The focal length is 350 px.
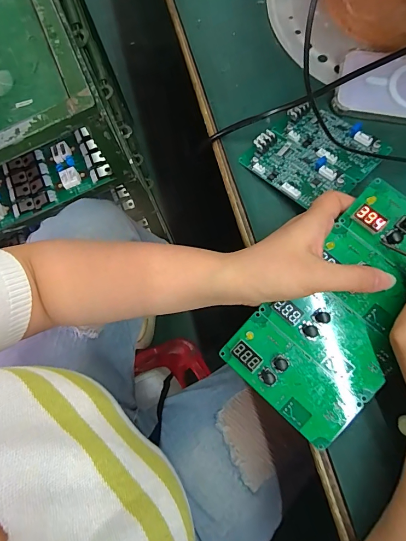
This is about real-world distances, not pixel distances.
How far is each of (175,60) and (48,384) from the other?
147.9cm

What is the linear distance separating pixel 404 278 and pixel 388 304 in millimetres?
24

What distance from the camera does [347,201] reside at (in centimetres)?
30.3

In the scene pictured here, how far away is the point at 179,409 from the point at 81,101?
41.6 cm

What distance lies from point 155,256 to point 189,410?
28.9 cm

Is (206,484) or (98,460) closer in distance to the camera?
(98,460)

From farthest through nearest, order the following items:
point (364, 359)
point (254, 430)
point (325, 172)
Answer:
point (254, 430) → point (325, 172) → point (364, 359)

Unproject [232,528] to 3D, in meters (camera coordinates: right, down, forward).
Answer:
(0.032, 0.305, 0.440)

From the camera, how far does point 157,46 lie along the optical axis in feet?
4.395

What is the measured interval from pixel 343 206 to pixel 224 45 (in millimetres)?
247

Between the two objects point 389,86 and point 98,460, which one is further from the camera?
point 389,86

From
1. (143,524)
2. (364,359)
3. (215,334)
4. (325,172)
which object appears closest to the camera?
(143,524)

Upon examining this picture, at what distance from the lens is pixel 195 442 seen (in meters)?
0.472

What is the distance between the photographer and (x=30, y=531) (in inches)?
7.40

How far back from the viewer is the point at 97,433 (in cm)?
25.9

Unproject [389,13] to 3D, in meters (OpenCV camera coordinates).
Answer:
(0.184, -0.258, 0.345)

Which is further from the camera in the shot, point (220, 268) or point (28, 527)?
point (220, 268)

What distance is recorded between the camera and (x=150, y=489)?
0.834 ft

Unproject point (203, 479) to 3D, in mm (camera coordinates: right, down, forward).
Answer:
(-3, 258, 453)

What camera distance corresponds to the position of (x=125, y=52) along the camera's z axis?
4.478 feet

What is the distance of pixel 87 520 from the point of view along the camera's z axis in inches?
8.33

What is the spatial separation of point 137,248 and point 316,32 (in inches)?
12.90

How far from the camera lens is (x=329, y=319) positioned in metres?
0.286
